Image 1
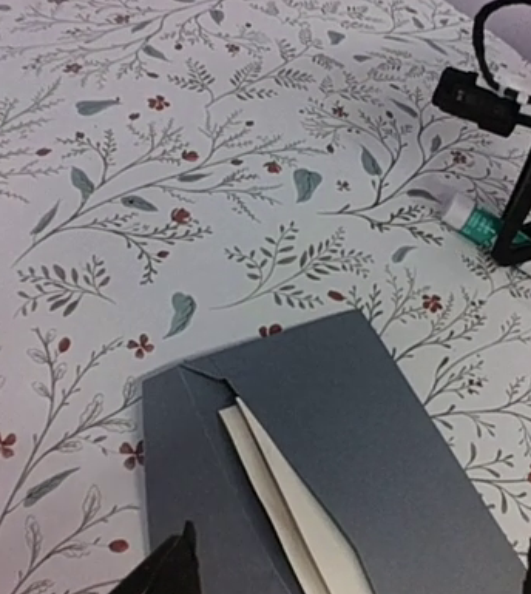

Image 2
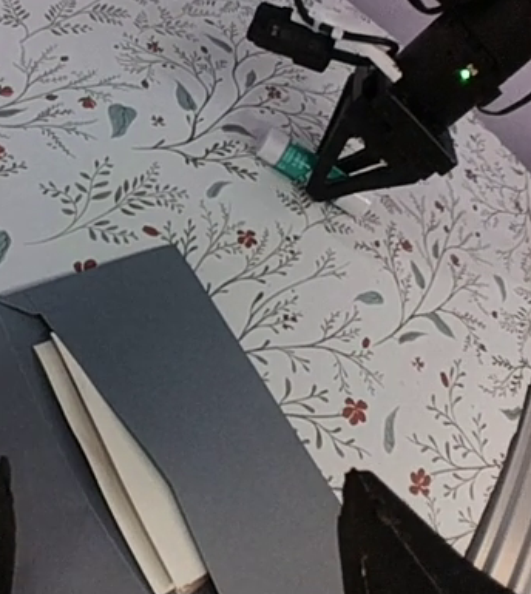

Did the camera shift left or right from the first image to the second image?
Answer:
right
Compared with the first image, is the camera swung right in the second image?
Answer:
yes
